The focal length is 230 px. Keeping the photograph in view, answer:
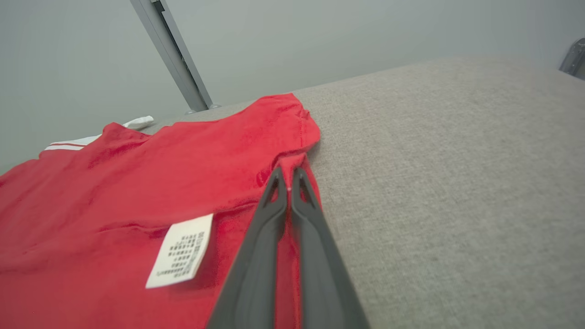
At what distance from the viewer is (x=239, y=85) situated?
1.850 feet

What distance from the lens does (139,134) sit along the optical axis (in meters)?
0.258

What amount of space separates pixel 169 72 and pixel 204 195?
1.618 feet

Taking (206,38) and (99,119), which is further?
(99,119)

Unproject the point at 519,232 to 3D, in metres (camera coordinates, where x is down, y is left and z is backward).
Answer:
(0.037, -0.120, -0.111)

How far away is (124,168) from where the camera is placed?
0.209 m

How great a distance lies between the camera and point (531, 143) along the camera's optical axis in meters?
0.152

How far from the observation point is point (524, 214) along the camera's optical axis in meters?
0.117

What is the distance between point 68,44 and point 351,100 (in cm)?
63.2

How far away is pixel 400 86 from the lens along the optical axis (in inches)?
9.84

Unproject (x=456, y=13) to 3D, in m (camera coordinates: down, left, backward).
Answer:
(-0.328, -0.367, -0.476)

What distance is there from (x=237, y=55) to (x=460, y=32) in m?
0.520

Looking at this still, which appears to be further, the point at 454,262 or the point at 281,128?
the point at 281,128

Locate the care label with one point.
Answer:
[180, 251]

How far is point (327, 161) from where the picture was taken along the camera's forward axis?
17.3 cm

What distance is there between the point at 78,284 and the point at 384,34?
0.618 metres

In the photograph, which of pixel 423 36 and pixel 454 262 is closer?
pixel 454 262

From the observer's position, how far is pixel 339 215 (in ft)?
0.451
